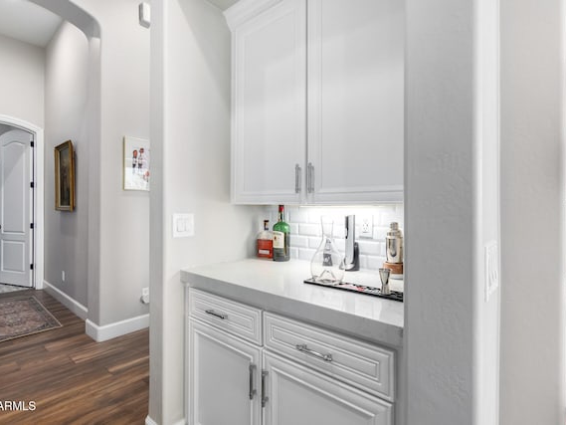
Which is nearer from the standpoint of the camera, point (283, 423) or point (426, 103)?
point (426, 103)

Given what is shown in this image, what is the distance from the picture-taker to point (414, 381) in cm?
78

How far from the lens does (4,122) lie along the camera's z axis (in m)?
4.44

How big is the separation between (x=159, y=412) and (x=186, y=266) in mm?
776

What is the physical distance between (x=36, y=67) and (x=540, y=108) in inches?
237

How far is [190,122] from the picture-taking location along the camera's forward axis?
5.78 feet

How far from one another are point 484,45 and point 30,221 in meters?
5.90

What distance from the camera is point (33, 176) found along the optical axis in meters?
4.76

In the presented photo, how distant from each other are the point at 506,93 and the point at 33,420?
2905 mm

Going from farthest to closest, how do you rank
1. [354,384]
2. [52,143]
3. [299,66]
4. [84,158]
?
[52,143]
[84,158]
[299,66]
[354,384]

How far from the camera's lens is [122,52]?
124 inches

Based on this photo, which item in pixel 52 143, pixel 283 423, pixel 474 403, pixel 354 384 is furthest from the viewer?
pixel 52 143

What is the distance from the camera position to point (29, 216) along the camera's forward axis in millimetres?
4795

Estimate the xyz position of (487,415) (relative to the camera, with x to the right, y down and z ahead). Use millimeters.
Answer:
(510, 505, 795)

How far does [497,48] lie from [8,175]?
648 cm

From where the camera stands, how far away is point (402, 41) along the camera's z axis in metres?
1.26

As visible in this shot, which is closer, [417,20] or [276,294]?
[417,20]

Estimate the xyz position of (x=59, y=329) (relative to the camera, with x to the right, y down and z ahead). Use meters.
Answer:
(-2.31, 1.21, 3.30)

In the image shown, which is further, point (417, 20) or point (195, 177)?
point (195, 177)

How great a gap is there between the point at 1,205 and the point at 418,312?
21.8 feet

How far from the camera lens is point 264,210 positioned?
2213 millimetres

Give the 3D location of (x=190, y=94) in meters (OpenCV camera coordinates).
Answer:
(-0.51, -0.65, 1.76)

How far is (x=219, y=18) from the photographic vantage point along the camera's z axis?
190 cm
